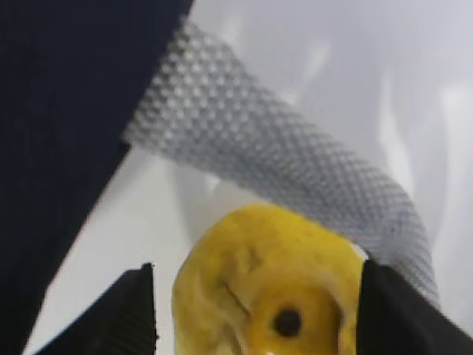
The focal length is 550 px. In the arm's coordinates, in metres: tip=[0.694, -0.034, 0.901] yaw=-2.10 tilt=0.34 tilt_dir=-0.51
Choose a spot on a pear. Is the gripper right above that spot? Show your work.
Pear: pixel (270, 346)
Going straight down, the gripper lands at: (253, 300)
Gap right in the picture ~ 0.003 m
Gap up in the picture ~ -0.010 m
Picture right, in the arm's axes = (cos(yaw), sin(yaw)) = (cos(-2.10), sin(-2.10)) = (-0.505, -0.863)
Picture up, in the arm's axes = (-sin(yaw), cos(yaw)) = (0.863, -0.505)
Move = gap right * picture right + gap up * picture up = 0.003 * (-0.505, -0.863) + (-0.010) * (0.863, -0.505) = (-0.010, 0.002) m
Goal = tip + move = (0.694, -0.034) + (-0.010, 0.002) = (0.684, -0.032) m
Distance to move = sqrt((-0.010)**2 + 0.002**2) = 0.010 m
Lined up (within 0.02 m)? 0.010 < 0.02, so yes
